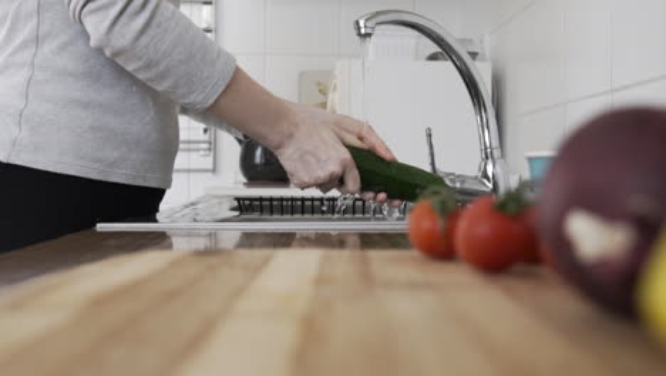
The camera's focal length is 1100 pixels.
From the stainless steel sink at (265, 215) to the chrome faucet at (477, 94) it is 1 ft.
